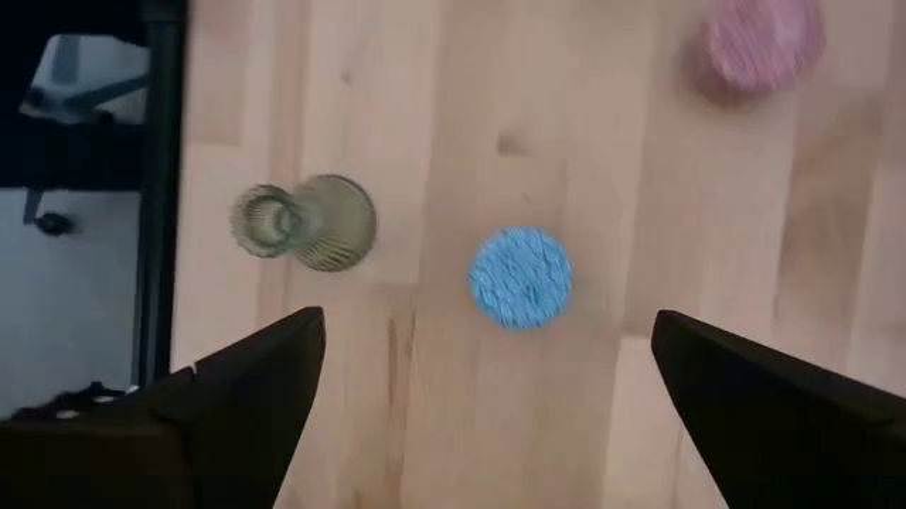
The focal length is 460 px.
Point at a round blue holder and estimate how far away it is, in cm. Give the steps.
Position in the image: (520, 276)
Edges: (470, 278), (571, 278)
Span in the image = 571 - 470 = 101 px
Actual span ≈ 6.0 cm
Depth = focal length × actual span / span in the image = 460 × 6.0 / 101 = 27.3 cm
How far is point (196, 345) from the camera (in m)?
0.347
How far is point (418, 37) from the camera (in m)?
0.315
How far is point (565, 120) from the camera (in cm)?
30.6
